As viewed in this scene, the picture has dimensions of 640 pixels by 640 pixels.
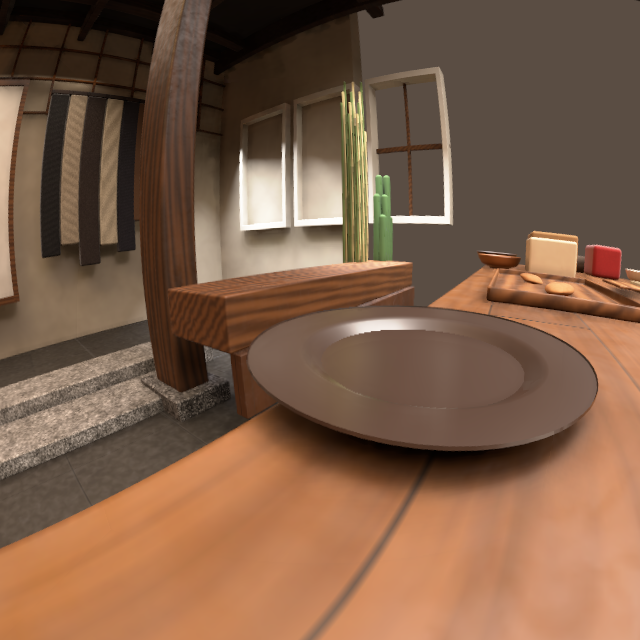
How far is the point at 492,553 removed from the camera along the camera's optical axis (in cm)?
5.9

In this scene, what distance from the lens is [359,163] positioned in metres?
2.168

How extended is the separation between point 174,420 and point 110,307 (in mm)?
2542

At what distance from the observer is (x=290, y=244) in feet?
12.146

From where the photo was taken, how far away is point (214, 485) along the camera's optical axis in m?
0.092

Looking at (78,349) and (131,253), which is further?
(131,253)

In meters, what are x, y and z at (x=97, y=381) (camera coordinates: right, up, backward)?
(-1.333, -0.369, -1.501)

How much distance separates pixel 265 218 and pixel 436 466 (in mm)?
4056

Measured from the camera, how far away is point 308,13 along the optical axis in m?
2.511

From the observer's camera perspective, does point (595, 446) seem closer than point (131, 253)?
Yes

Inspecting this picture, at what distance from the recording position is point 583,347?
0.674 feet

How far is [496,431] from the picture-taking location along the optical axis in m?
0.093

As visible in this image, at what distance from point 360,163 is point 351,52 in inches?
75.52

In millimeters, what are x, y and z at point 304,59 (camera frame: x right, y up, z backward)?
(-197, 3307, -2958)

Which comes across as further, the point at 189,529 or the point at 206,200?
the point at 206,200

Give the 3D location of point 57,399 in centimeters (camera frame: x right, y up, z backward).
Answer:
(-149.4, -45.2, -127.8)

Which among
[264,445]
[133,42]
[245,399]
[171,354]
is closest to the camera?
[264,445]

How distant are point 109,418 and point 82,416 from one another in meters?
0.179

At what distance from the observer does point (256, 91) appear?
3.471 m

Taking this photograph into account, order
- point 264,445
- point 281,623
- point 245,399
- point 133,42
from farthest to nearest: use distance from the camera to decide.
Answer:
point 133,42, point 245,399, point 264,445, point 281,623

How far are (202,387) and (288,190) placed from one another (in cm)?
273.4

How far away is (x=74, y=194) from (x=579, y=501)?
3760mm

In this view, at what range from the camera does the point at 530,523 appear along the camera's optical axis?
0.213 ft
